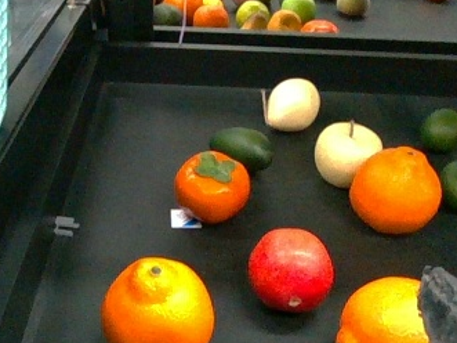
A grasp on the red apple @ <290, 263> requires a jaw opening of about 8.0 cm.
